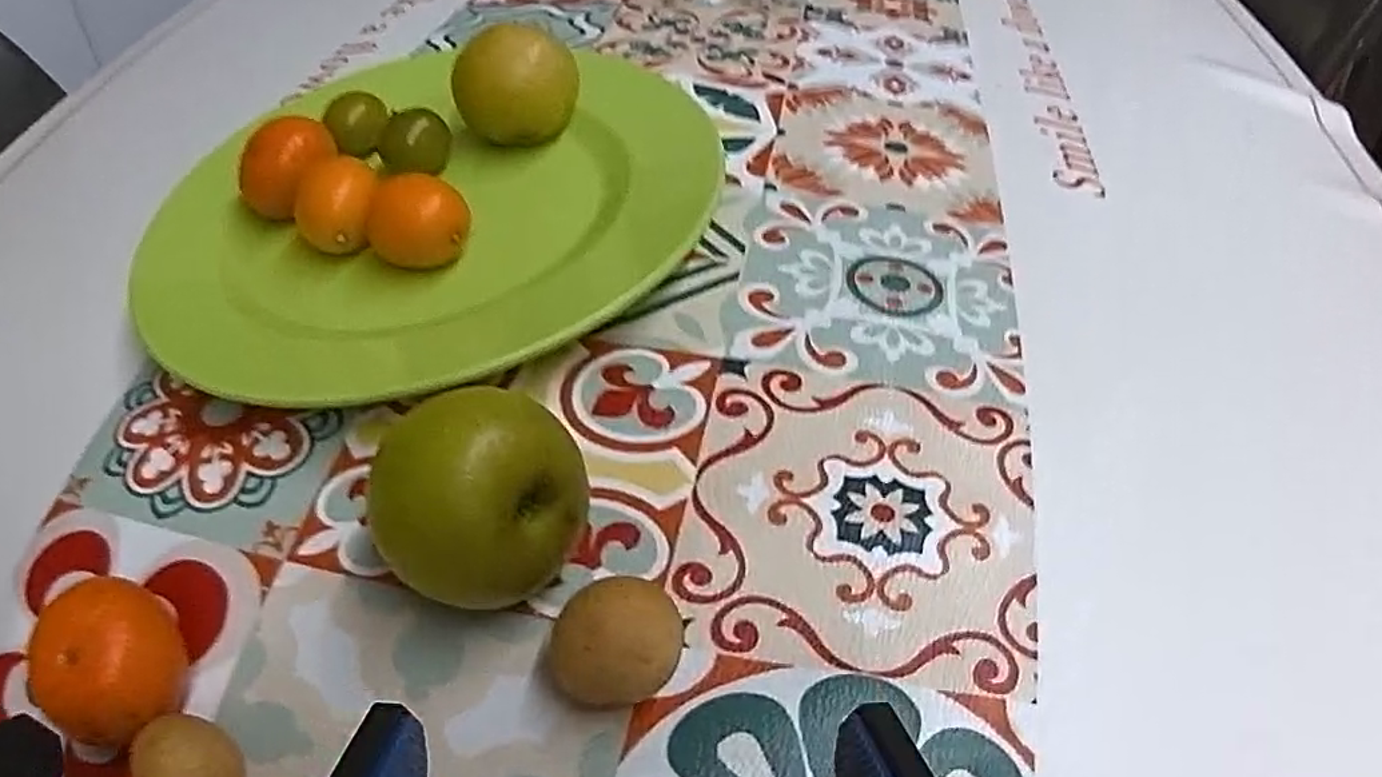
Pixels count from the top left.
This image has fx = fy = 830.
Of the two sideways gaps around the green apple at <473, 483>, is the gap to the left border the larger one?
No.
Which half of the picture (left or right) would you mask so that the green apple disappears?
Left.
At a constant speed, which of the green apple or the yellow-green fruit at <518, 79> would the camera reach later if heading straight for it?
The yellow-green fruit.
